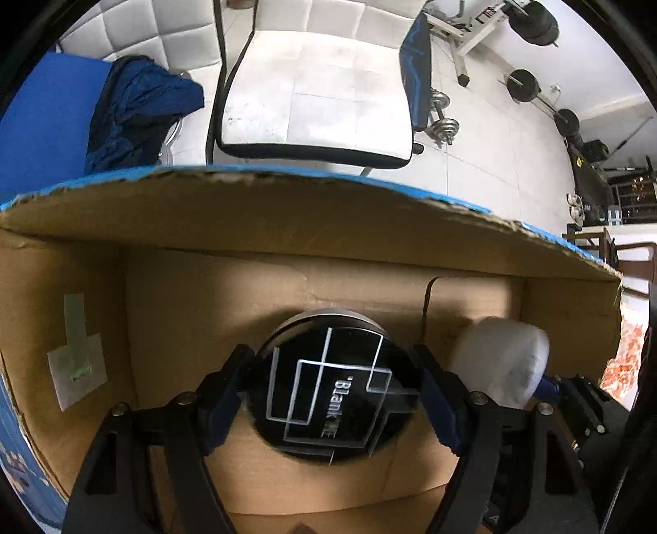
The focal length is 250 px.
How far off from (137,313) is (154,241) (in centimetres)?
5.6

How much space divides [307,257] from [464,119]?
1394mm

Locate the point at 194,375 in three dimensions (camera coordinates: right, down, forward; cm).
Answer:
(-8.5, 6.7, 13.2)

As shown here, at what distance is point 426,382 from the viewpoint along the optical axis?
0.295ft

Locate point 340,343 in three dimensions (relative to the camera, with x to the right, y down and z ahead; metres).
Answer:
(0.005, 0.029, 0.094)

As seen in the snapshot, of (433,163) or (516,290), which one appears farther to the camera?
(433,163)

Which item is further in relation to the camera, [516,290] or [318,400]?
[516,290]

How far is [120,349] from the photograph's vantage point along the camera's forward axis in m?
0.11

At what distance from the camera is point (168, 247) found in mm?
124

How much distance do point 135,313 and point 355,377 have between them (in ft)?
0.45

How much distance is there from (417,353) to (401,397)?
2.1 cm

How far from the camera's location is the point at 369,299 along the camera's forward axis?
6.10 inches

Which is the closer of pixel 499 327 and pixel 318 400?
pixel 318 400

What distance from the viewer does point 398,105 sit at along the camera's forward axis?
0.49 metres

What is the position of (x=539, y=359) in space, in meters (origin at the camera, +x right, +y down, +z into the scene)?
(0.116, 0.049, 0.094)

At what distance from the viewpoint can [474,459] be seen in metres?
0.04

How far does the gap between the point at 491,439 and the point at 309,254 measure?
0.400 feet

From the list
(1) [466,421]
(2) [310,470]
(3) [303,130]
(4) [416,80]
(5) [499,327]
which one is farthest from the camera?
(4) [416,80]

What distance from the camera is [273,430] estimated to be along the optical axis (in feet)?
0.31

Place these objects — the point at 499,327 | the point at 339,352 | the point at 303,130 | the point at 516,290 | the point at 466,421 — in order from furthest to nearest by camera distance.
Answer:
the point at 303,130 → the point at 516,290 → the point at 499,327 → the point at 339,352 → the point at 466,421

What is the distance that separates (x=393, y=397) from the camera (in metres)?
0.10

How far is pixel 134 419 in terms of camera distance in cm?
5.7

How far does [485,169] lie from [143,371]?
144.0 cm
